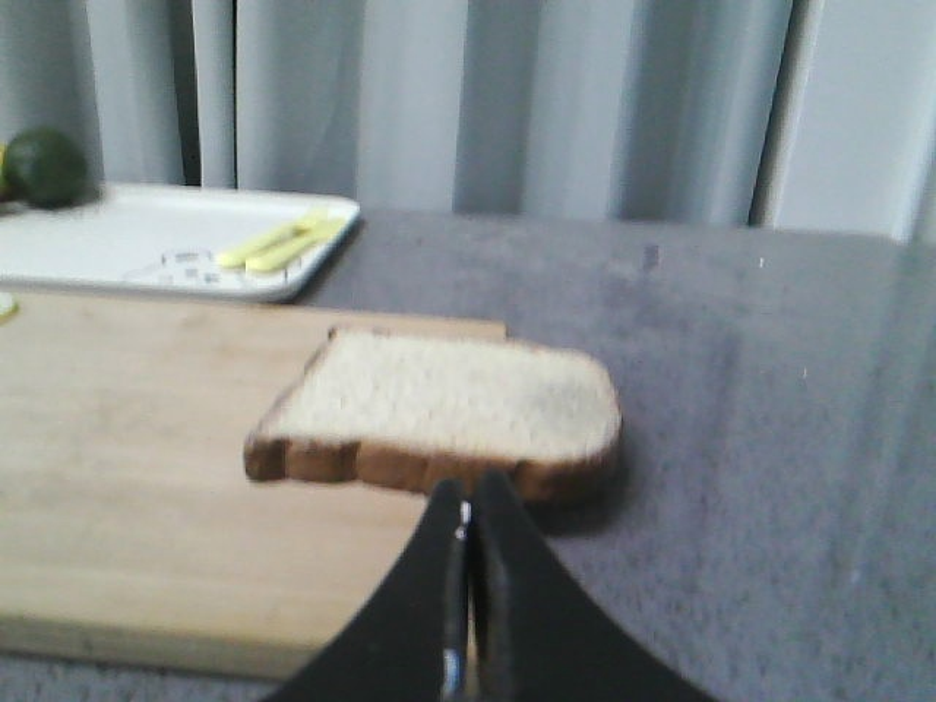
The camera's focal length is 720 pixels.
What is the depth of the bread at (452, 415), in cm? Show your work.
Real size ≈ 13.5 cm
Edge pixels: (276, 401), (620, 429)
Apparent size = √((620 - 276)² + (429 - 401)²) = 345 px
Depth = focal length · real size / apparent size = 720 · 13.5 / 345 = 28.2 cm
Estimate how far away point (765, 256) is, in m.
0.631
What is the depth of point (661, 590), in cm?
24.4
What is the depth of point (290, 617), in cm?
20.7
